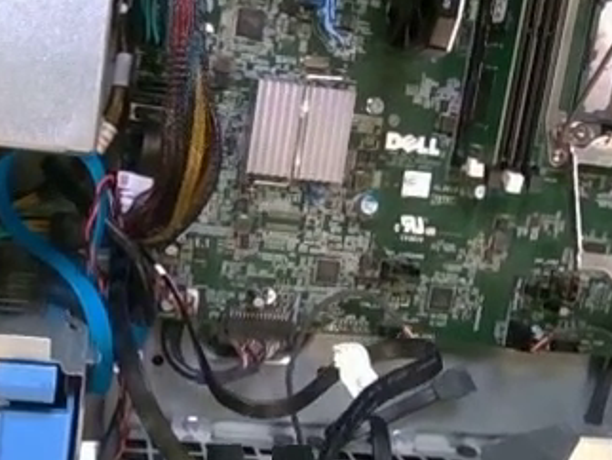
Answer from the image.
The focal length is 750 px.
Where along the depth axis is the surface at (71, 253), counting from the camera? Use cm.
It's about 25.1 centimeters away.
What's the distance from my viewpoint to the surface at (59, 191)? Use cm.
I'd say 25.1 centimeters.
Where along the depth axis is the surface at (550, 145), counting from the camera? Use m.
0.367 meters, roughly.
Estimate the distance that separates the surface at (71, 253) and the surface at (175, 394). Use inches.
About 5.1 inches.
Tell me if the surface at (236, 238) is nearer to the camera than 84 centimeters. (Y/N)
Y
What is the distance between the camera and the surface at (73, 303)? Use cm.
About 23.2 centimeters from the camera.
